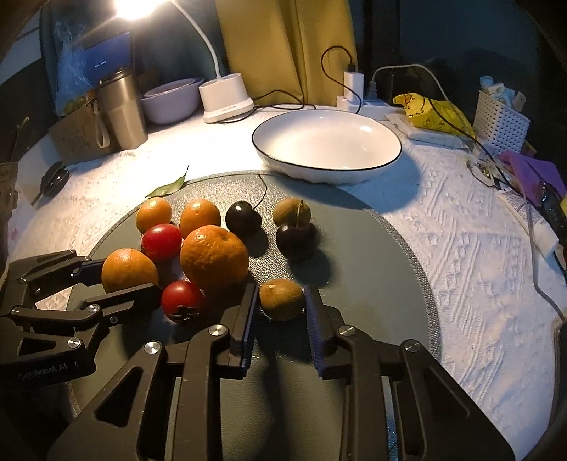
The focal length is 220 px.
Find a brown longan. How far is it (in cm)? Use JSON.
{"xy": [282, 299], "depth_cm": 10.8}
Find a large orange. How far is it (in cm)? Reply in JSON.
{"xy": [213, 258], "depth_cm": 11.8}
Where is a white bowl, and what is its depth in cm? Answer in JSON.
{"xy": [328, 144], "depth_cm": 26.0}
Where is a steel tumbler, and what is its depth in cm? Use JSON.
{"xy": [122, 108], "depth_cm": 26.6}
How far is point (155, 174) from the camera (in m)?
0.258
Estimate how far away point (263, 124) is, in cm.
26.4
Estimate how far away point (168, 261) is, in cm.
16.0
